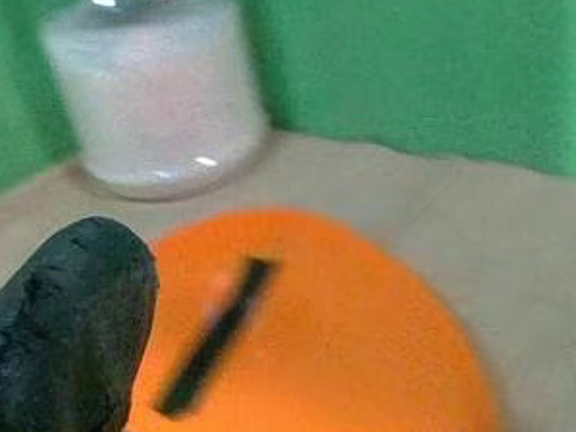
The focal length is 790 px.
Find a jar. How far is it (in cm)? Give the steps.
Pixel: (145, 47)
Edges: (48, 57), (242, 16)
Size in pixels = √((242 − 48)² + (57 − 16)²) = 198 px
Real size ≈ 10.8 cm
Depth = focal length × real size ÷ size in pixels = 790 × 10.8 ÷ 198 = 43.1 cm
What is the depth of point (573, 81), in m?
0.382
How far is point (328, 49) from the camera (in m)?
0.457
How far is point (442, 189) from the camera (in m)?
0.419
